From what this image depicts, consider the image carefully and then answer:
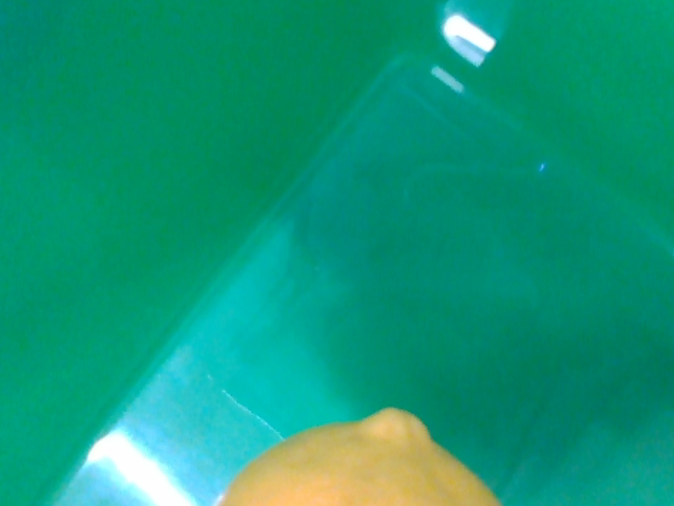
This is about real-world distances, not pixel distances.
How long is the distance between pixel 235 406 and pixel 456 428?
0.180 feet

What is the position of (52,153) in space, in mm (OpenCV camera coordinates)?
(-37, -13, 116)

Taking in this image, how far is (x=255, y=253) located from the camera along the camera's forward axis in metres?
0.215

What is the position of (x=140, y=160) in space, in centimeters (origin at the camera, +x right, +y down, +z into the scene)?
(-3.1, -1.5, 13.9)

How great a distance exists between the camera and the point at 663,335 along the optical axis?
20.6 cm

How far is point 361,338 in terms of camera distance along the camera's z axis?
0.700ft

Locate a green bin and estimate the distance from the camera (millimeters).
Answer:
(106, 170), 131 millimeters

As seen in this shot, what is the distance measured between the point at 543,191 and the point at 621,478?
0.071 metres

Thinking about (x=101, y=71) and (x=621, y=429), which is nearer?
(x=101, y=71)

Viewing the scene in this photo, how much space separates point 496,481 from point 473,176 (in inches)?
2.92

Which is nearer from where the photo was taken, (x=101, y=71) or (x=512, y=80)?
(x=101, y=71)

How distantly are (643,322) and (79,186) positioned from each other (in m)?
0.137

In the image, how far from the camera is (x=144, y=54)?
117 millimetres

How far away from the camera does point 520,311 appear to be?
0.685 feet

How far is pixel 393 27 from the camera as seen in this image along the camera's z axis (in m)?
0.191

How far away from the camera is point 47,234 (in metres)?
0.130

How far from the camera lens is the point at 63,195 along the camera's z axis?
0.415ft
